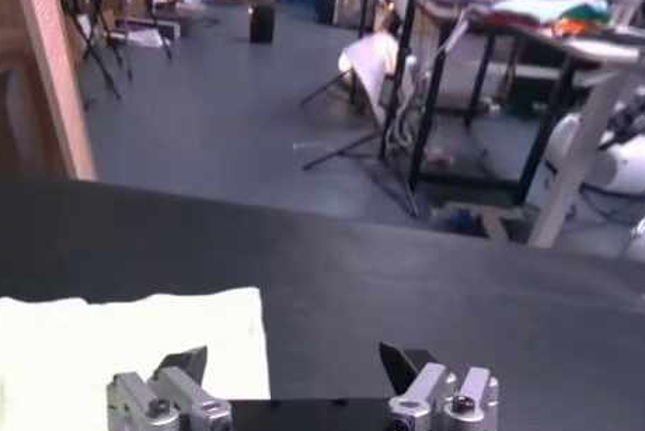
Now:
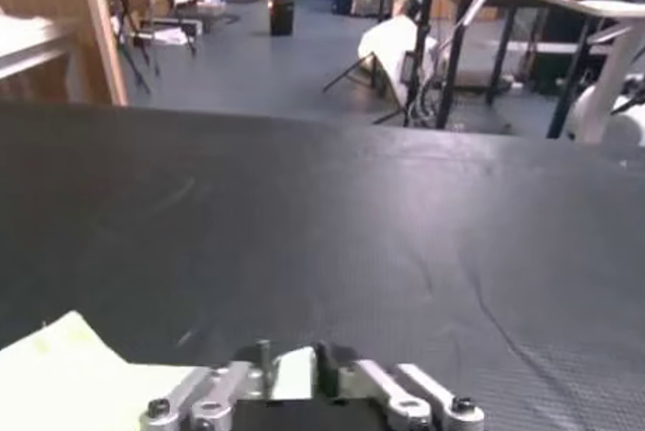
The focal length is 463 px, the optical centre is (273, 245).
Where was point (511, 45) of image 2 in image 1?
[490, 67]
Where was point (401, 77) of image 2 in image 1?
[380, 100]
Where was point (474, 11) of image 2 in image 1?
[456, 38]
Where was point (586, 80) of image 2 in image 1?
[565, 106]
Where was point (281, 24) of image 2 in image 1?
[261, 31]
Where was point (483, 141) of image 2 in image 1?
[471, 250]
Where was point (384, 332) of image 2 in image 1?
out of view
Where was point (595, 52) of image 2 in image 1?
[571, 79]
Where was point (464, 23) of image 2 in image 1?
[446, 49]
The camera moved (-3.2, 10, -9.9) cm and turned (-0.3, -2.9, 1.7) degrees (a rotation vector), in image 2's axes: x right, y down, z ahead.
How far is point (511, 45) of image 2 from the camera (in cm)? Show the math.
Match in image 1: (490, 67)
Lens distortion: small
Without the rotation = (490, 67) rotated by (0.3, 2.9, -1.7) degrees = (514, 53)
Disparity in y = 53 - 45 = 8 px, too small to triangulate
Estimated depth ≈ 346.9 cm
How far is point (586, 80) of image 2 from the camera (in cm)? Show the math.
Match in image 1: (565, 106)
Lens distortion: small
Without the rotation = (565, 106) rotated by (0.3, 2.9, -1.7) degrees = (595, 89)
Disparity in x = 595 - 586 = 9 px, too small to triangulate
Estimated depth ≈ 318.3 cm
